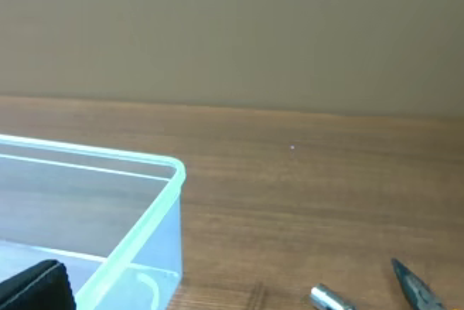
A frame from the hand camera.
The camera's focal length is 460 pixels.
Lining up with the metal socket wrench at pixel column 330, row 303 — what's the left/right and up/down move for the gripper (millimetres)?
Answer:
23 mm right; 178 mm down.
From this vantage point, how far off is the metal socket wrench at pixel column 330, row 303 (millimetres)?
Answer:
317 mm.
